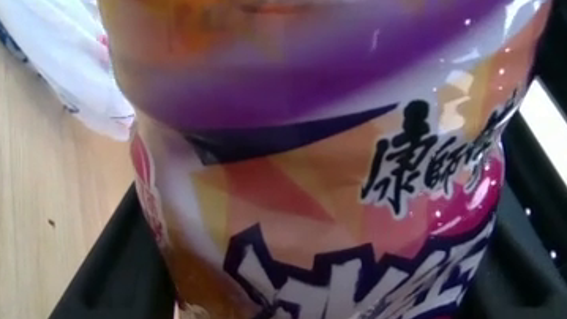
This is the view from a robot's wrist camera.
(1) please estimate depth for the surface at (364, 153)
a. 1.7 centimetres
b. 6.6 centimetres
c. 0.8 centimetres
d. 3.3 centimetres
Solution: b
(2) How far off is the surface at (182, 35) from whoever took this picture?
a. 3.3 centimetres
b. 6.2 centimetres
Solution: b
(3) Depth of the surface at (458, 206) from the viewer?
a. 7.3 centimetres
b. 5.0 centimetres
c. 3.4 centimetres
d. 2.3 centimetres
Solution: a
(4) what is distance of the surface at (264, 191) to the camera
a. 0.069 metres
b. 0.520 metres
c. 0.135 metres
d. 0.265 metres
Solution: a
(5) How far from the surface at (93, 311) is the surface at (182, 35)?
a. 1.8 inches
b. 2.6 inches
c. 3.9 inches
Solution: a
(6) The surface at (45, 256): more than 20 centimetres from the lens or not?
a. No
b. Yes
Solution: b
